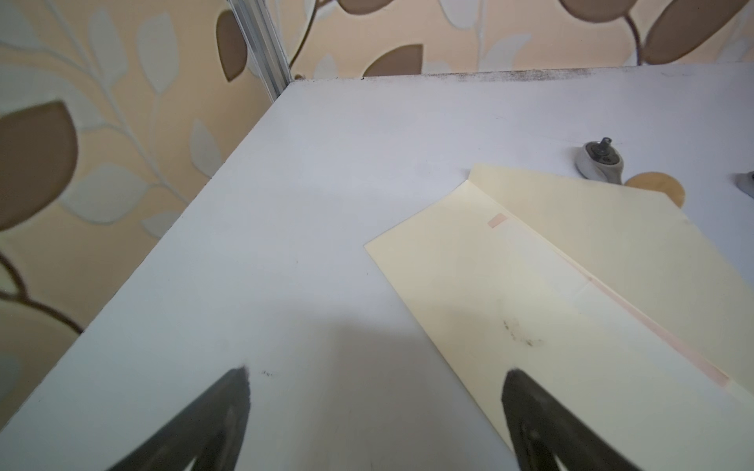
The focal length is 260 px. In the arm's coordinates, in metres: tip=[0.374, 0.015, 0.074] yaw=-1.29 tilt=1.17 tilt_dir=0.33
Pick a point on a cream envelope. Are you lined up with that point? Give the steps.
Cream envelope: at (556, 277)
Where the gripper would land, going straight down: (390, 415)
Error right in the picture ≈ 0.115 m
Error up in the picture ≈ 0.070 m
Picture right, in the arm's axes = (cos(yaw), sin(yaw)) = (cos(-1.29), sin(-1.29)) = (0.277, -0.961)
Picture up, in the arm's axes = (-sin(yaw), cos(yaw)) = (0.961, 0.277)
Move = error right × picture right + error up × picture up = 0.115 × (0.277, -0.961) + 0.070 × (0.961, 0.277) = (0.099, -0.091) m
Goal = tip + move = (0.374, 0.015) + (0.099, -0.091) = (0.473, -0.076) m
Length of the move = √(0.099² + (-0.091)²) = 0.134 m
Lined up (within 0.02 m)? 0.134 ≥ 0.02, so no
